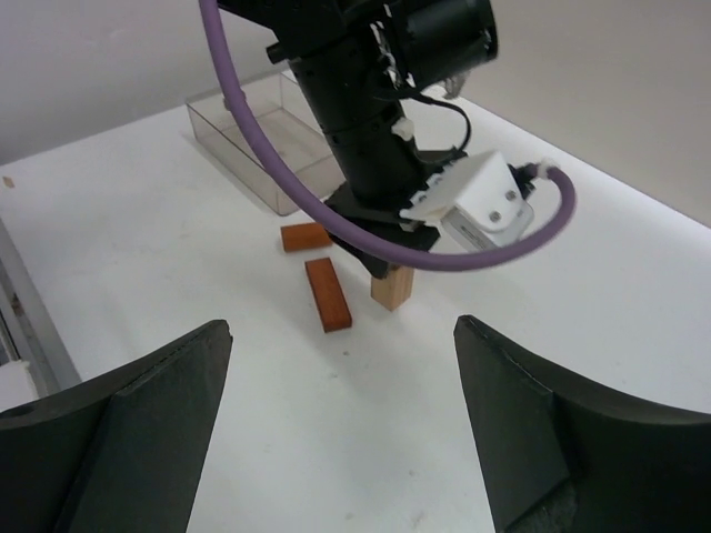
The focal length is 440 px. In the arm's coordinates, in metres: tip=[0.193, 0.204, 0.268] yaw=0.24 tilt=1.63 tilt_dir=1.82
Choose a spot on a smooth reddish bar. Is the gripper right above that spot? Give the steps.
Smooth reddish bar: at (331, 305)
Where the gripper would land: (340, 522)
Error right in the picture ≈ -0.014 m
Error up in the picture ≈ 0.194 m
Picture right, in the arm's axes = (cos(yaw), sin(yaw)) = (cos(0.24), sin(0.24)) = (0.971, 0.238)
Picture up, in the arm's axes = (-sin(yaw), cos(yaw)) = (-0.238, 0.971)
Move = error right × picture right + error up × picture up = -0.014 × (0.971, 0.238) + 0.194 × (-0.238, 0.971) = (-0.060, 0.185) m
Target = tip + move = (0.193, 0.204) + (-0.060, 0.185) = (0.133, 0.389) m
Length of the move = √((-0.060)² + 0.185²) = 0.194 m
Lined up (within 0.02 m)? 0.194 ≥ 0.02, so no
